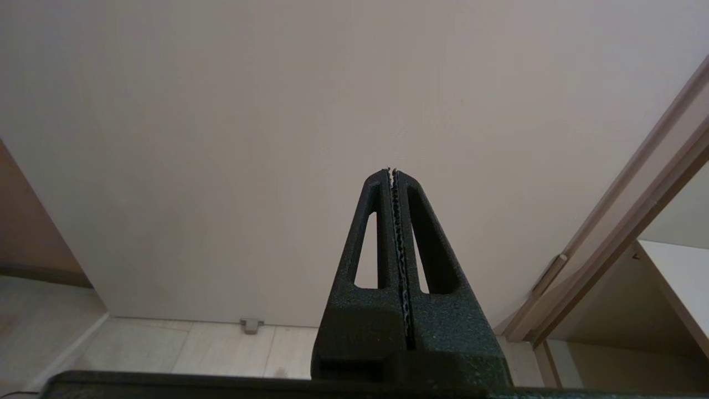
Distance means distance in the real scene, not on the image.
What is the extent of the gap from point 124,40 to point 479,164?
50.9 cm

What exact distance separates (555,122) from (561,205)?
17.4 centimetres

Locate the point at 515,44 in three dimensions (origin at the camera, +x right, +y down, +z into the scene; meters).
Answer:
(0.199, -0.193, 0.429)

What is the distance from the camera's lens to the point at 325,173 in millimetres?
561

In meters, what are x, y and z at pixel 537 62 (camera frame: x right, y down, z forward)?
(0.233, -0.176, 0.442)

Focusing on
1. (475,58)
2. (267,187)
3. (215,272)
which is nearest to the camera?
(475,58)

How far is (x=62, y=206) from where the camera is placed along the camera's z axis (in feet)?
2.011

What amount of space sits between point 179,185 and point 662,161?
0.742m

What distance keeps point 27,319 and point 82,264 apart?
11.36 inches

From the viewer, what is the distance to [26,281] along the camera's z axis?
35.26 inches

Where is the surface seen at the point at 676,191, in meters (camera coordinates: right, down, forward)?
(0.492, -0.016, 0.530)

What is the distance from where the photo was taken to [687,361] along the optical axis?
84.5 centimetres

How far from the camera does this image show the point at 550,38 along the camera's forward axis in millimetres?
423

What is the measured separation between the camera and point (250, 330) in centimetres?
83.9

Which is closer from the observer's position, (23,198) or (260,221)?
(260,221)

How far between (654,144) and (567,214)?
167 millimetres

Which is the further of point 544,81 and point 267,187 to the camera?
point 267,187

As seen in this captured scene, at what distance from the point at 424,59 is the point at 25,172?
0.640m

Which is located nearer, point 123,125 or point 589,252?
point 123,125

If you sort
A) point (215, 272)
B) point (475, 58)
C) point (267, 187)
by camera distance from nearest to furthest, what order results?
point (475, 58)
point (267, 187)
point (215, 272)

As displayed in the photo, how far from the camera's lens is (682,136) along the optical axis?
0.482 meters

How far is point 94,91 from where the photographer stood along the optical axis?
472mm

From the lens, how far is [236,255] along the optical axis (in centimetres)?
69.5
